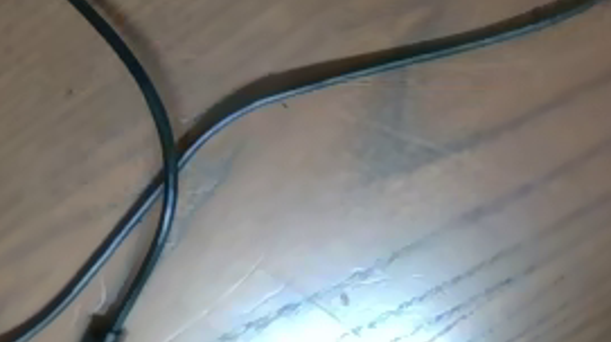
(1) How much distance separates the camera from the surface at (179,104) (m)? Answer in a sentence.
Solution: The surface at (179,104) lies at roughly 0.259 meters from the camera.
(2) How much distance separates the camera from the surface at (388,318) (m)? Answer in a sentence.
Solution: The surface at (388,318) lies at roughly 0.273 meters from the camera.
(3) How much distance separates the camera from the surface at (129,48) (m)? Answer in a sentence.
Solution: The surface at (129,48) lies at roughly 0.255 meters from the camera.
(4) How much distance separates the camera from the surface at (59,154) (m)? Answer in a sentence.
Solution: The surface at (59,154) lies at roughly 0.260 meters from the camera.
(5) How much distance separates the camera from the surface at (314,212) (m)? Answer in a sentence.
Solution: The surface at (314,212) lies at roughly 0.267 meters from the camera.
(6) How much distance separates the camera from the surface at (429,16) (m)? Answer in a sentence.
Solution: The surface at (429,16) lies at roughly 0.259 meters from the camera.
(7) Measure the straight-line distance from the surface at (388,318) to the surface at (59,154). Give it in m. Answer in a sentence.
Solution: The Euclidean distance from the surface at (388,318) to the surface at (59,154) measures 0.135 meters.
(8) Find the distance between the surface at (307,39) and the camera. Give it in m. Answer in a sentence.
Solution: The distance from the camera to the surface at (307,39) is 0.258 meters.
